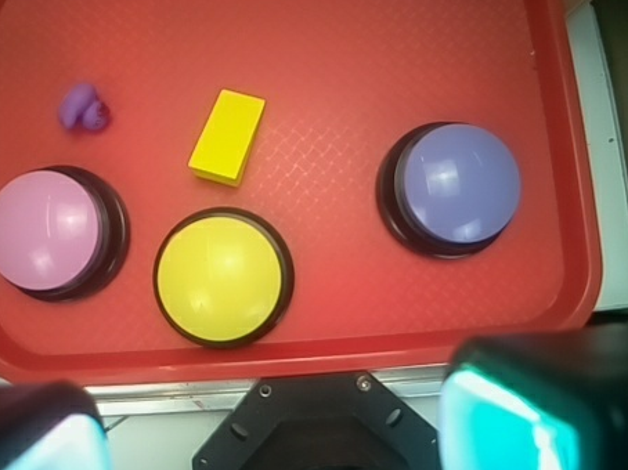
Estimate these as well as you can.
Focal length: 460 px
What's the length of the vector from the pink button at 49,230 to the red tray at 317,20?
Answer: roughly 23 centimeters
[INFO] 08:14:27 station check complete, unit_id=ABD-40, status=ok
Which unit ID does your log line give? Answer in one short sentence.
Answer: The unit ID is ABD-40.
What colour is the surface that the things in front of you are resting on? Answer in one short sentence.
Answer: The surface is red.
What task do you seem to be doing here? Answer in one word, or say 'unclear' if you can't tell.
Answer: Unclear
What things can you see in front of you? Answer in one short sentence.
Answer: I can see a red tray holding a pink, a yellow and a blue dome button, a yellow block and a small purple toy.
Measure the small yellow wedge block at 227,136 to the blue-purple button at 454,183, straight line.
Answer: roughly 14 centimeters
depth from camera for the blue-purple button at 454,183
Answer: roughly 27 centimeters
